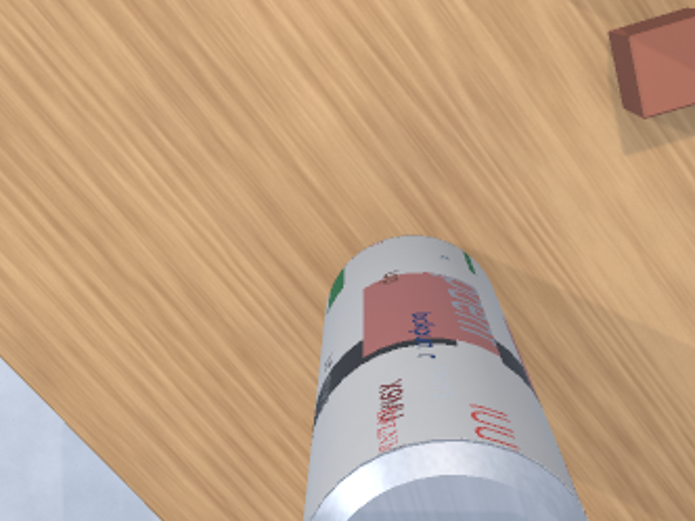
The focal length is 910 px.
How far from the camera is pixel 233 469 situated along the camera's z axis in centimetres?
30.2

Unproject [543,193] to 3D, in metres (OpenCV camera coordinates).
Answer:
(0.059, -0.020, 0.272)

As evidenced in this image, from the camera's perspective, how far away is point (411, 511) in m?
0.152

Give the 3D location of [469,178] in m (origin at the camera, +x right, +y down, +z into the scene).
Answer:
(0.036, -0.024, 0.271)

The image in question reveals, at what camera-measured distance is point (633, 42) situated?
237 mm

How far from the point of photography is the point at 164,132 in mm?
268

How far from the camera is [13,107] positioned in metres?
0.267

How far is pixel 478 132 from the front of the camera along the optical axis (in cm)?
26.7

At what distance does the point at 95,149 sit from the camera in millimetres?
270

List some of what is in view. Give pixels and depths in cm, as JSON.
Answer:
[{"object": "can", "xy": [436, 482], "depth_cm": 15.0}, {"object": "block", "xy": [668, 61], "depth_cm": 23.8}]

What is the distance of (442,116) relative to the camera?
266mm
